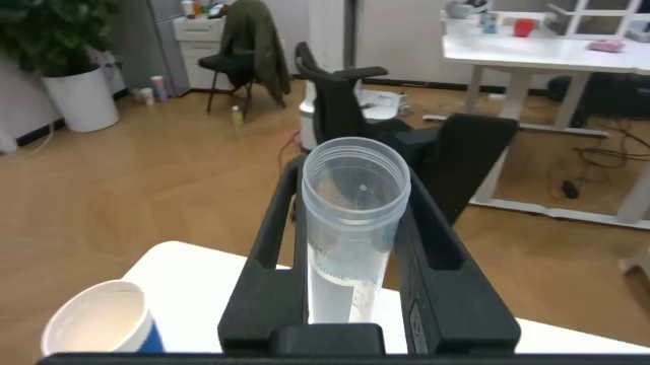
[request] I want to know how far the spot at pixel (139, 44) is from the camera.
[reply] 2.64 m.
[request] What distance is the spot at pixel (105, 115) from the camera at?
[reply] 2.41 m.
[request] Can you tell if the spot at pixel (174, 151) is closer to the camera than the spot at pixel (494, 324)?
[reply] No.
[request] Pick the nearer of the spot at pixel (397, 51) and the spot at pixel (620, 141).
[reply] The spot at pixel (620, 141).
